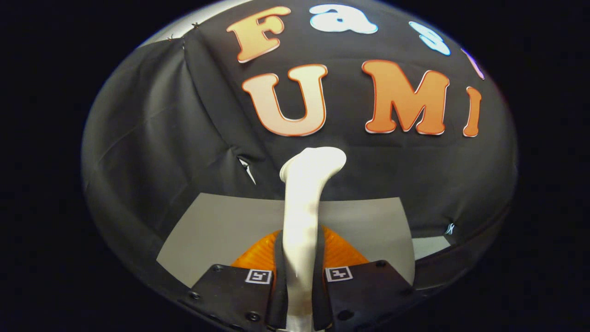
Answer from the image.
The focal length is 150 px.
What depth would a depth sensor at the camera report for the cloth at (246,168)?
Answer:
29.8 inches
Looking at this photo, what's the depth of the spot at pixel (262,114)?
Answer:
21.1 inches
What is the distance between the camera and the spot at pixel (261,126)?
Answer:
23.1 inches
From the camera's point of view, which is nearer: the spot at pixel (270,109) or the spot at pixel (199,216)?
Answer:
the spot at pixel (199,216)
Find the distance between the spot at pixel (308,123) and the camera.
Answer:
20.7 inches
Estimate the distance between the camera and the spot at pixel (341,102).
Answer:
17.3 inches
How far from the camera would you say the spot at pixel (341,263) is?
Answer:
3.1 inches
